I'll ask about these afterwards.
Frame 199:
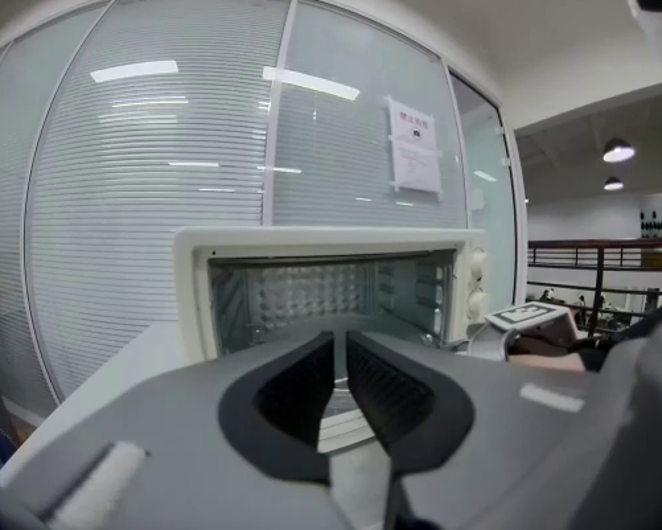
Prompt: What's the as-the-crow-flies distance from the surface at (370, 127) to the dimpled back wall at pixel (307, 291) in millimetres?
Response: 750

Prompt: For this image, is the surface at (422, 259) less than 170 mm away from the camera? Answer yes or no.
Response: no

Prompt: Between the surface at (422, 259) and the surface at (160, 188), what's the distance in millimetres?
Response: 769

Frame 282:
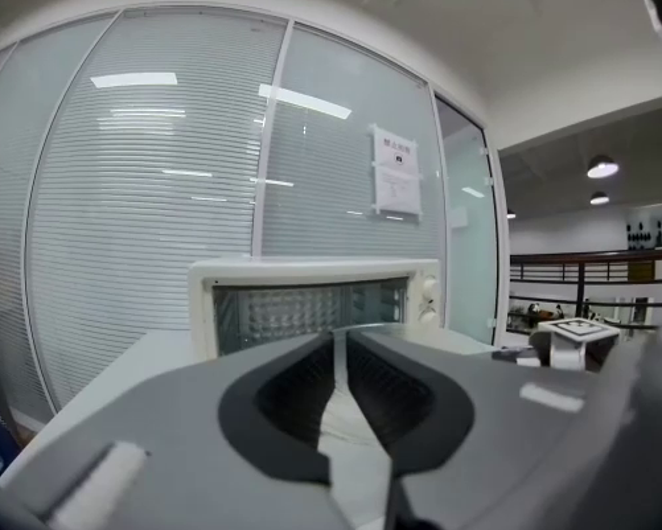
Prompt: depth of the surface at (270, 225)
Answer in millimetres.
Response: 728

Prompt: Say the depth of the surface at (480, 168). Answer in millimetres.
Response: 1453

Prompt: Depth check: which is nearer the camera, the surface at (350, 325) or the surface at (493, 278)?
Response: surface at (350, 325)

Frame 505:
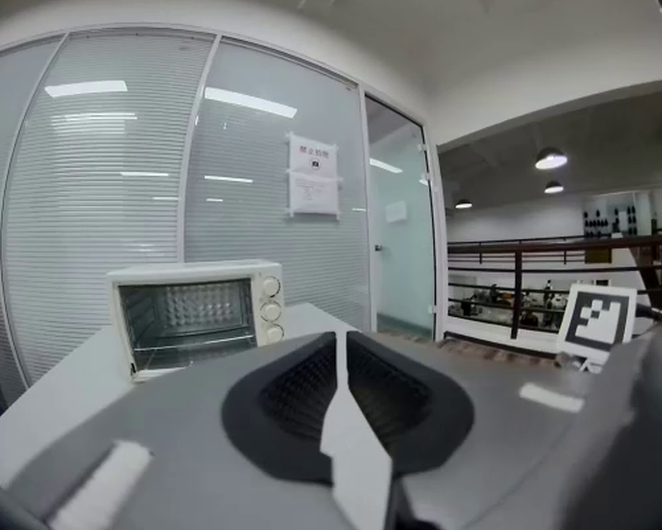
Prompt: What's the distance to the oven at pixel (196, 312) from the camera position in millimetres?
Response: 610

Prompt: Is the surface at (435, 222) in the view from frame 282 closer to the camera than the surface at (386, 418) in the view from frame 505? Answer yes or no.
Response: no

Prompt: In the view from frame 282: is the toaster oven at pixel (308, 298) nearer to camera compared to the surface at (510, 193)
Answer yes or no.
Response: yes

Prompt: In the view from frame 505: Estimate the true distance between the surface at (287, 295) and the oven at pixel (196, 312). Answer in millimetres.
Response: 497

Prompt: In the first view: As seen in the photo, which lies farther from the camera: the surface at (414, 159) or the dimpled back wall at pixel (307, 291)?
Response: surface at (414, 159)

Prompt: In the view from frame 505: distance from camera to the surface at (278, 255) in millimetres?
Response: 1012

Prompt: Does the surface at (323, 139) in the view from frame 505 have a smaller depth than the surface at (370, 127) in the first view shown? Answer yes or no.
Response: no

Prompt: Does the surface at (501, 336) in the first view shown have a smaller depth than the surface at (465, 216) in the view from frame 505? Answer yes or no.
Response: yes

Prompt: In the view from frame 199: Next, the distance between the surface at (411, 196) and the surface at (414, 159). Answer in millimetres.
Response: 188

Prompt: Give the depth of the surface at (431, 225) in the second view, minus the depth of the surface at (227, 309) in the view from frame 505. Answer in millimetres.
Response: 406

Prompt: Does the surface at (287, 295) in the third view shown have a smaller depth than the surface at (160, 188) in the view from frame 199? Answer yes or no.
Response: no

